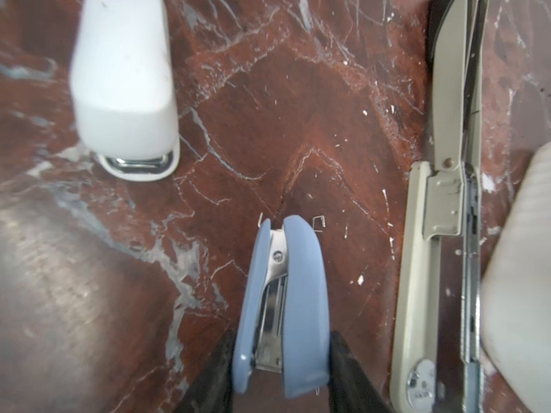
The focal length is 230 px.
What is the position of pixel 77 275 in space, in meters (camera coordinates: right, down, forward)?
(-0.073, 0.024, 0.087)

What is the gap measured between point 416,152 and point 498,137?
11.6 cm

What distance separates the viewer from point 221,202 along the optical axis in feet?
0.358

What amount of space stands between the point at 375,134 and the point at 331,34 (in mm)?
63

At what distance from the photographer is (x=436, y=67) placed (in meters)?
0.164

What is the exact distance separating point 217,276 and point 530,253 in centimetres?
21.9

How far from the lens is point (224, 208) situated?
0.359 feet

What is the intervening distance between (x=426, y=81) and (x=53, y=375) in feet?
0.844

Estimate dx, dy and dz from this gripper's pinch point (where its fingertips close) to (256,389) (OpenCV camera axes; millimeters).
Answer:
(-9, 30, 16)

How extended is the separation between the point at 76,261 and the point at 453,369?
185 millimetres

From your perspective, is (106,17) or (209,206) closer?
(106,17)

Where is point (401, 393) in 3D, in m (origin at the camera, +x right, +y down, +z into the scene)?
(0.075, 0.104, 0.136)

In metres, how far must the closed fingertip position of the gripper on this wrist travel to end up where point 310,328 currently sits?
0.022

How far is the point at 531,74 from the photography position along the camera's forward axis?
0.804 feet

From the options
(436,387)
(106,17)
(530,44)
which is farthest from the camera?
(530,44)

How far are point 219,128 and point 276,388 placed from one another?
12.1 cm

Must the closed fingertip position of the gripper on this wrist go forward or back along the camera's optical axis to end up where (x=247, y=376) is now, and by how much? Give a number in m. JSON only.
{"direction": "back", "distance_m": 0.018}

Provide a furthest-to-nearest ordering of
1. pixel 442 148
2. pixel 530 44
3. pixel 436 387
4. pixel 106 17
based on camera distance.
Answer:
1. pixel 530 44
2. pixel 442 148
3. pixel 436 387
4. pixel 106 17

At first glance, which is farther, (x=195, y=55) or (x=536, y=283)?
(x=536, y=283)

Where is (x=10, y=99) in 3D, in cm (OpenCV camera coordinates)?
(-9.3, -3.5, 8.3)

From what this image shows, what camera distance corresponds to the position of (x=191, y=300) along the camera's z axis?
0.101m

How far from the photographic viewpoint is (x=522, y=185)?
21.3 cm

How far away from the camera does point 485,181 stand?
0.651 ft

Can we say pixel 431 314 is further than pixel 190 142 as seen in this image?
Yes

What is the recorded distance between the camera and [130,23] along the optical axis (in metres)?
0.070

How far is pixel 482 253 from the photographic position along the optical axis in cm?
19.1

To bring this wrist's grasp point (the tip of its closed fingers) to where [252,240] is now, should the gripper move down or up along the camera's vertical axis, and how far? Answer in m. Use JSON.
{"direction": "up", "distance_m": 0.035}
